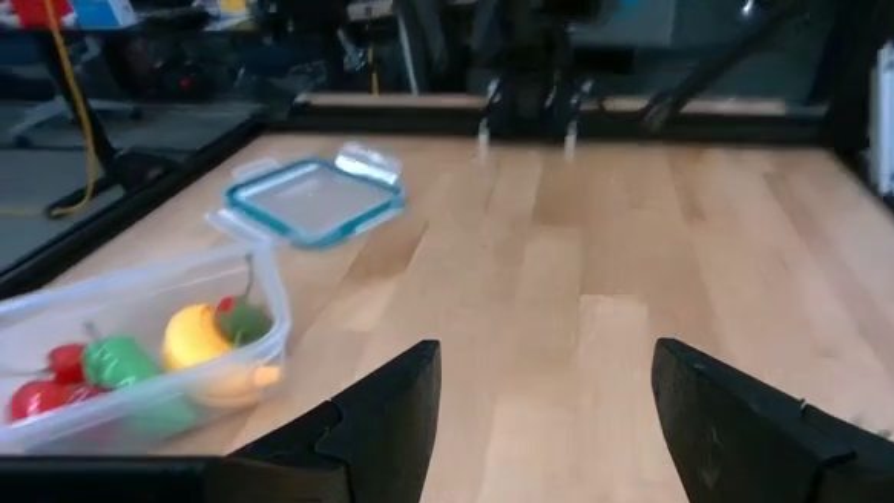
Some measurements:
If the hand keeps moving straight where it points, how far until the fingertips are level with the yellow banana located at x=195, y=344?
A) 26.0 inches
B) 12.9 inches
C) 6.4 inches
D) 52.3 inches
C

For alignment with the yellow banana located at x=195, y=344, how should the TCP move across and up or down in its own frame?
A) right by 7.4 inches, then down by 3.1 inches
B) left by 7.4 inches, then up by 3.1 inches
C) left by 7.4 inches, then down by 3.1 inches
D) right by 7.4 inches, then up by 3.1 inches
C

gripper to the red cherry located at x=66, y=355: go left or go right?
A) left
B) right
A

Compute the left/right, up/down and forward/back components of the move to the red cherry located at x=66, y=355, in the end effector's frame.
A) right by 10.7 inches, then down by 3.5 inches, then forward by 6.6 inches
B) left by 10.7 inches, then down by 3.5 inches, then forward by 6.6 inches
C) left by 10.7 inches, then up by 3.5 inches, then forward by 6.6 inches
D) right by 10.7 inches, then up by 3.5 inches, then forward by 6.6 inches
B

